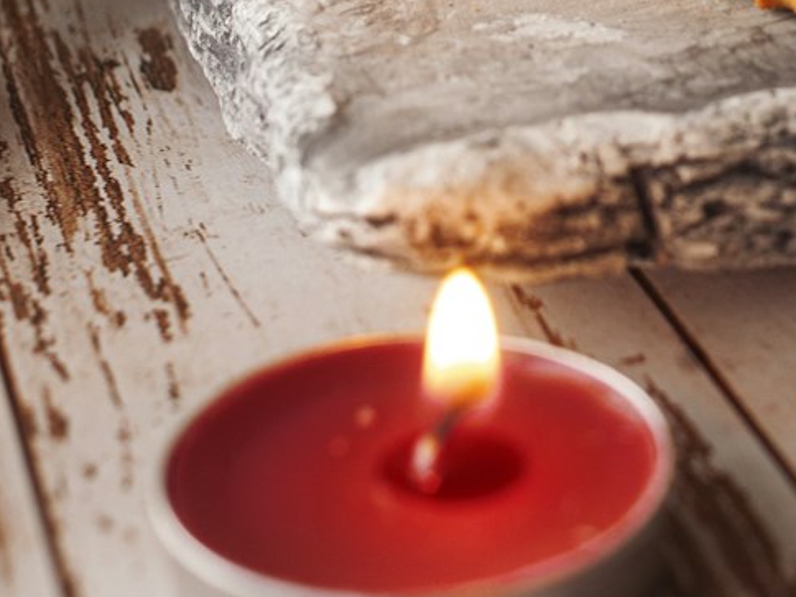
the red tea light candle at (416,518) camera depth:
11 inches
